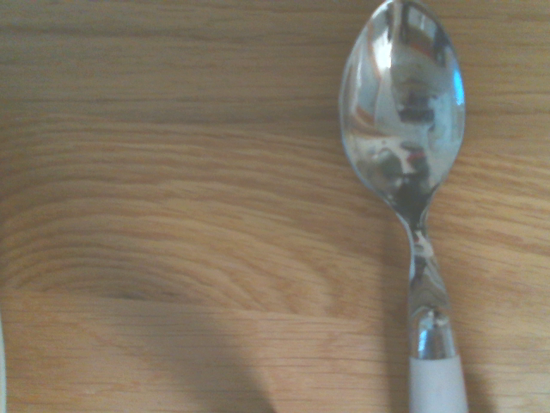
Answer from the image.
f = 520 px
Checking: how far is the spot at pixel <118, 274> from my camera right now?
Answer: 149 mm
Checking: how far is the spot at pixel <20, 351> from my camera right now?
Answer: 149 mm
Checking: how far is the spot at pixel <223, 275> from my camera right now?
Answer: 149 mm
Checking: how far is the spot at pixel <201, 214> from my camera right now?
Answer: 149 mm
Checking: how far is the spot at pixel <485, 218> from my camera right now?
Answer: 147 mm
